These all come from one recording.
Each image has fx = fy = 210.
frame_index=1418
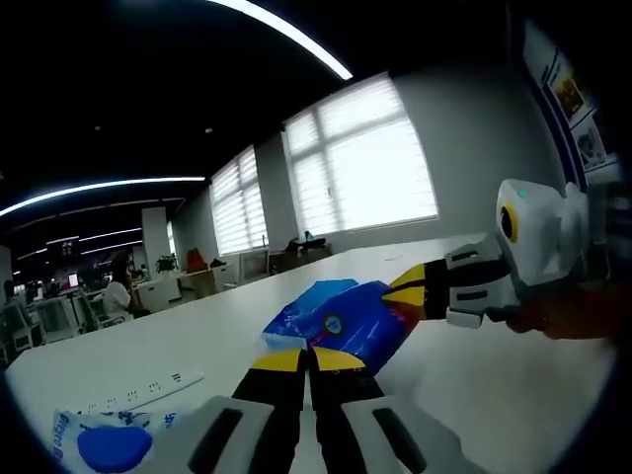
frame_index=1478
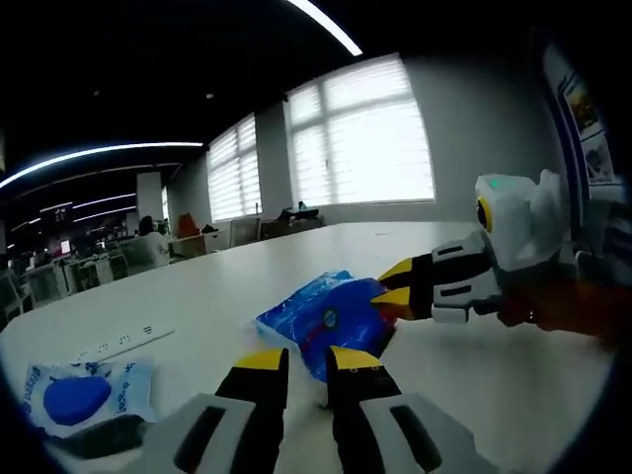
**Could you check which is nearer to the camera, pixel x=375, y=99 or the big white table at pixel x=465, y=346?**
the big white table at pixel x=465, y=346

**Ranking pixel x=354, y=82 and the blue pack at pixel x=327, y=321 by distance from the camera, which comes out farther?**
pixel x=354, y=82

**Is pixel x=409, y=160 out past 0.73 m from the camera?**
yes

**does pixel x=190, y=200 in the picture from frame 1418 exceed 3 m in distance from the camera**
yes

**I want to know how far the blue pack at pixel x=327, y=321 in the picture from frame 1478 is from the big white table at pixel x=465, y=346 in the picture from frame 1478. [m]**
0.15 m

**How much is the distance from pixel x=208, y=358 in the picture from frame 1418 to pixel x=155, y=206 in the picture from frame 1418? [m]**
5.42 m

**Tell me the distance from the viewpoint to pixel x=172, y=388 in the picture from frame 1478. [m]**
0.13 m

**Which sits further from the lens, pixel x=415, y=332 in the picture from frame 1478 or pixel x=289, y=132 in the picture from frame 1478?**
pixel x=289, y=132 in the picture from frame 1478

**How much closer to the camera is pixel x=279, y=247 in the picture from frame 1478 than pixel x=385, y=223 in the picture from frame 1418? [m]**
1.22 m

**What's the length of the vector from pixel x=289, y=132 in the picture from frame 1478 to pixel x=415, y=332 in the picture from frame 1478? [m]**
2.89 m

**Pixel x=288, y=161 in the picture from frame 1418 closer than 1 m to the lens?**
no

